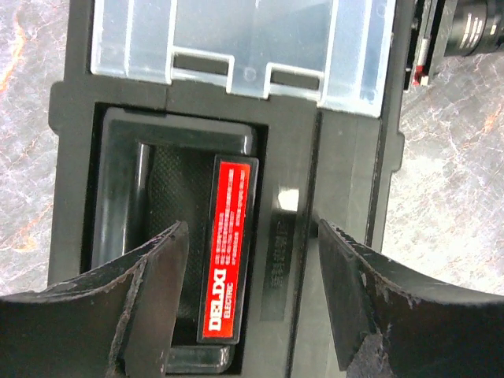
How long is the red label in reality, in millimetres? A rough figure will do. Answer: 86 millimetres
32 millimetres: is the red label wider than that? Answer: no
